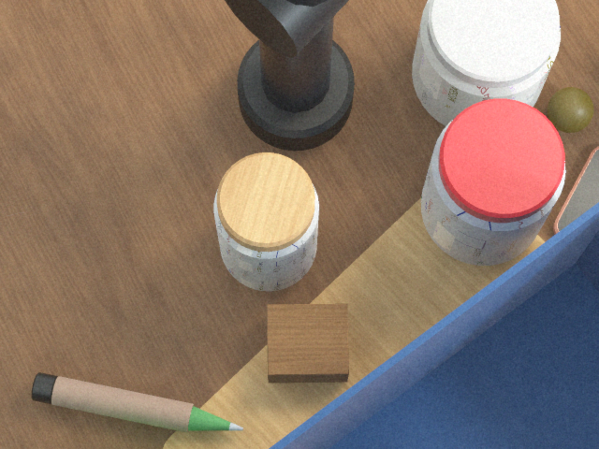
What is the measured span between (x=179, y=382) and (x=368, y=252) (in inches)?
5.83

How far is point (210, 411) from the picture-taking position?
1034 mm

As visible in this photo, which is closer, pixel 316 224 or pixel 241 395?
pixel 316 224

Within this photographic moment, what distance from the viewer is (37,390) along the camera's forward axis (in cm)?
101.9

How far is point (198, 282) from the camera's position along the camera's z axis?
1057 millimetres

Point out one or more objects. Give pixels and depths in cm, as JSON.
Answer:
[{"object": "jar", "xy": [492, 181], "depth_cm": 95.6}, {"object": "ball", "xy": [570, 109], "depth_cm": 105.8}]

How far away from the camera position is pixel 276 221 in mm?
951

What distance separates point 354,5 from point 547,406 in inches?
11.76

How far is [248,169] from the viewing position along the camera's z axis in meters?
0.959

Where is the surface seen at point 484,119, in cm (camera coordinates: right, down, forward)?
(10.9, -6.2, 96.6)

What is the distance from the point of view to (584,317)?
1049 millimetres

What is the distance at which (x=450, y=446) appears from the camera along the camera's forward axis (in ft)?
3.370

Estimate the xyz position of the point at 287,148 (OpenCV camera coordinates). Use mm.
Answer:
(-8, -50, 1072)

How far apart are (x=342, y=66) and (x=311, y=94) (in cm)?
4.5

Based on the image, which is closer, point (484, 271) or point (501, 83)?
point (501, 83)

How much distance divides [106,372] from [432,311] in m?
0.213

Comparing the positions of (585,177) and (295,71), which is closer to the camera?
(295,71)

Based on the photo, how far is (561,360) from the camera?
1.042m
